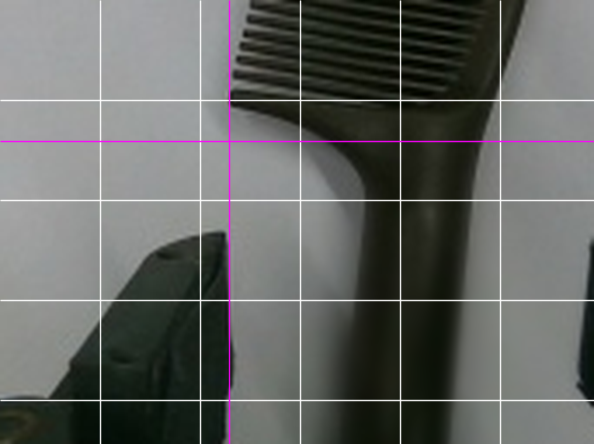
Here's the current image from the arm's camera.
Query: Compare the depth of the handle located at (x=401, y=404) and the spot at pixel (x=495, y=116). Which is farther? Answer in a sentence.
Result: Of the pair the handle located at (x=401, y=404) and the spot at pixel (x=495, y=116), the one farther out is the spot at pixel (x=495, y=116).
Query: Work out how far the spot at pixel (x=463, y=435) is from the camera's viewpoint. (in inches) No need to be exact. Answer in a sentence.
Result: The depth at the spot at pixel (x=463, y=435) is 5 inches.
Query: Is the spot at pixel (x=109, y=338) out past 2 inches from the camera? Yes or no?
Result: Yes
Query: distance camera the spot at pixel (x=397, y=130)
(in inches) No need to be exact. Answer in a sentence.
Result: The photo places the spot at pixel (x=397, y=130) at a depth of 5 inches.
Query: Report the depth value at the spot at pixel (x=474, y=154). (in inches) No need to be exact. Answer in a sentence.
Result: The z-distance from the camera to the spot at pixel (x=474, y=154) is 5 inches.
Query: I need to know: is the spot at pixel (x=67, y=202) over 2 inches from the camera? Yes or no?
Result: Yes
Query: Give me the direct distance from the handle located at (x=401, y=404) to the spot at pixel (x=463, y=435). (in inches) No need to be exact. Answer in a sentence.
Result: The handle located at (x=401, y=404) and the spot at pixel (x=463, y=435) sit about 1 inch from each other.
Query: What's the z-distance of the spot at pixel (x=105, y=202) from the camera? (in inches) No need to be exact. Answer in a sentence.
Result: In camera coordinates, the spot at pixel (x=105, y=202) has a depth of 5 inches.
